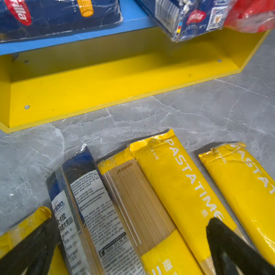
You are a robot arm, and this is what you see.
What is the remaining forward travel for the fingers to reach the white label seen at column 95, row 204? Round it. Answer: about 8 cm
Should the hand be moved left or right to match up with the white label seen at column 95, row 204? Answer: left
